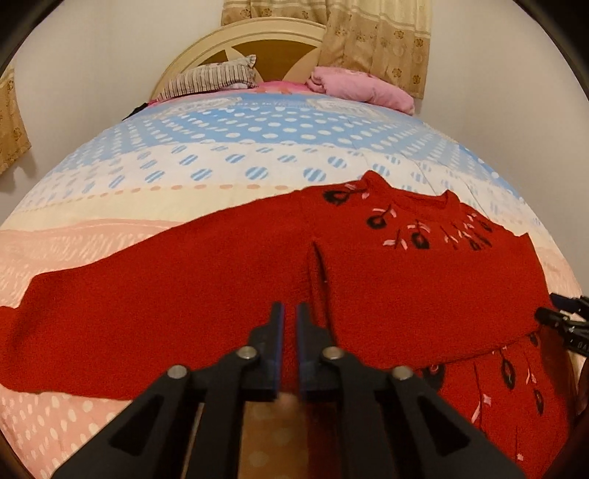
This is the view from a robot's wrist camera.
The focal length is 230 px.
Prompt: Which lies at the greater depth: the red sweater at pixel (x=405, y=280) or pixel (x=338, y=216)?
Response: Pixel (x=338, y=216).

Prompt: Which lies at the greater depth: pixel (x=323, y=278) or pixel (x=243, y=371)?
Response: Pixel (x=323, y=278).

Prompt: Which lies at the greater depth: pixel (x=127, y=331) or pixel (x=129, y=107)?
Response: Pixel (x=129, y=107).

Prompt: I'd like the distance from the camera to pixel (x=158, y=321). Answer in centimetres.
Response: 12.9 cm.

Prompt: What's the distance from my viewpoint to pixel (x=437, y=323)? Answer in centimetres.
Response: 13.2 cm.

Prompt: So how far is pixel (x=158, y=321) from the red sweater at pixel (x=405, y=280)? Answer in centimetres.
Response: 18.4 cm.

